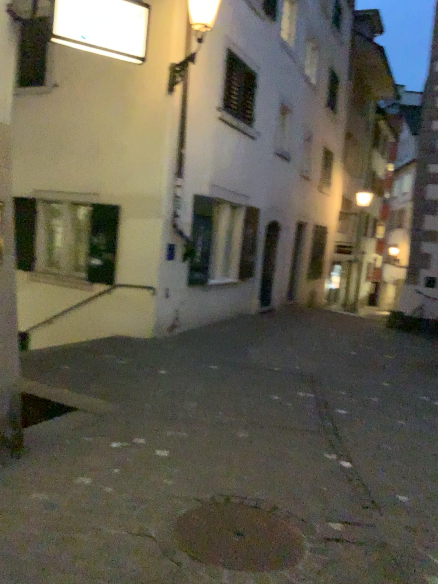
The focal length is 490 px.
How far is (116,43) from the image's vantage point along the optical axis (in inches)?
147

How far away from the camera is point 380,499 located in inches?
129

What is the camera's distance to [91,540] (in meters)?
2.37

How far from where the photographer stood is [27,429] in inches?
159

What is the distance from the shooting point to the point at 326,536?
8.96 feet

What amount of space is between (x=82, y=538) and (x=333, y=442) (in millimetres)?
2541

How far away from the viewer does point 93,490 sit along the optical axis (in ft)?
9.61

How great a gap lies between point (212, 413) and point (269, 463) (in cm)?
117

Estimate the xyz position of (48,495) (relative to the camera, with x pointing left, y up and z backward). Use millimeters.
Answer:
(979, -1205, -2805)

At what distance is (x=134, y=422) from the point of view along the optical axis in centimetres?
436

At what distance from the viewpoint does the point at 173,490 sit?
305 cm

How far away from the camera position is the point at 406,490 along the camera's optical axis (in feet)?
11.2

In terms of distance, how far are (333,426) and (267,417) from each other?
639 millimetres

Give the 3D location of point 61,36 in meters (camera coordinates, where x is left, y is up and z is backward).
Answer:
(1.15, 1.82, -3.57)

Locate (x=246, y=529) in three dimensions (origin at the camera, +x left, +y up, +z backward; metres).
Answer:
(-0.16, -1.34, -2.69)
